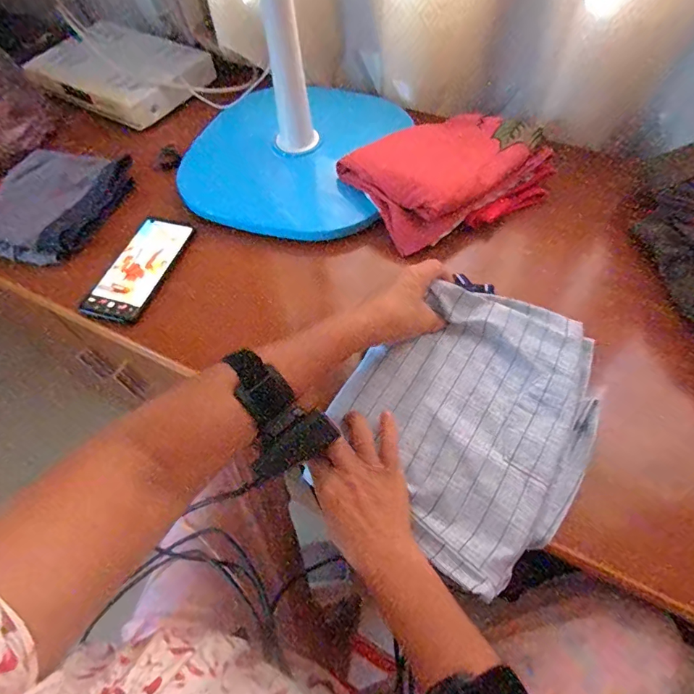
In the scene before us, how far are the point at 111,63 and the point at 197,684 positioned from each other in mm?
882

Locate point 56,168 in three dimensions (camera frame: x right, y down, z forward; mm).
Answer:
(-407, -250, 615)

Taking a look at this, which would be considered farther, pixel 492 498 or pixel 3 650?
pixel 492 498

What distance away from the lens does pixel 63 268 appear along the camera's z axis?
1.848 ft

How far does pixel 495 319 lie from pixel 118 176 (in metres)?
0.538

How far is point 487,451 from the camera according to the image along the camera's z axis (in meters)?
0.379

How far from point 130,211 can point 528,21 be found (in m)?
0.589

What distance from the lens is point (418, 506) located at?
376mm

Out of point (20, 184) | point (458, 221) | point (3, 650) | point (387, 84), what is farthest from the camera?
point (387, 84)

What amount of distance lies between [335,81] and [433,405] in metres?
0.620

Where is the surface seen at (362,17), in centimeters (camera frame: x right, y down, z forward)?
(2.4, -51.0, 68.0)

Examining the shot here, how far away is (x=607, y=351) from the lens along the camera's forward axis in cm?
75.7

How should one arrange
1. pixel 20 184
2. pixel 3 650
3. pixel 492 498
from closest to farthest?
pixel 3 650 < pixel 492 498 < pixel 20 184

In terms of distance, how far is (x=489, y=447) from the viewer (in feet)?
1.252

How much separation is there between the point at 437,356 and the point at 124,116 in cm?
62.4

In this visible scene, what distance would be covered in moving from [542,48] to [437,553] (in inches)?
25.12

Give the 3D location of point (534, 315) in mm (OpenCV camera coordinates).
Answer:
(186, -31, 436)

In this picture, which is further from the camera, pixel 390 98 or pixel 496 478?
pixel 390 98

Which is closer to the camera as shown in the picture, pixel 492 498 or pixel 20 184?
pixel 492 498

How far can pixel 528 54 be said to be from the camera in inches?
23.65

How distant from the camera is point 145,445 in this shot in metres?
0.294

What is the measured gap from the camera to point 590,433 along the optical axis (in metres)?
0.392

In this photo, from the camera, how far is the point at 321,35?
2.289 ft
